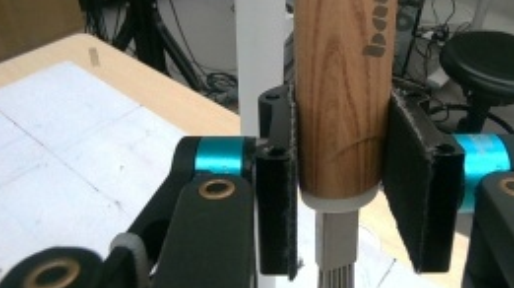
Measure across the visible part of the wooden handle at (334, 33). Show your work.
Real size ≈ 2.1 cm
Edges: (296, 33), (392, 33)
Size in pixels = 392 − 296 = 96 px
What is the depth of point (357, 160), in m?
0.100
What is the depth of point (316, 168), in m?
0.102
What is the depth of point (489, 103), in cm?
119.2
